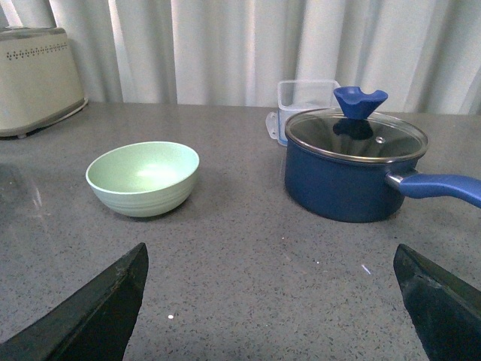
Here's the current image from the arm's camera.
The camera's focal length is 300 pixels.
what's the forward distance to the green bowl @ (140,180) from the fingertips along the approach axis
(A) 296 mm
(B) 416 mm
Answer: A
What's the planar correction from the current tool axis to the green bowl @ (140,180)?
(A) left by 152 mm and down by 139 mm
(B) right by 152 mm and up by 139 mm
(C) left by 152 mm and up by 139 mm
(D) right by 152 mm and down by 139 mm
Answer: A
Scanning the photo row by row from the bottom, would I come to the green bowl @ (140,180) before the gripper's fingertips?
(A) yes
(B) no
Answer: B
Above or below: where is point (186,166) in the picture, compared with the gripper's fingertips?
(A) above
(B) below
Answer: A
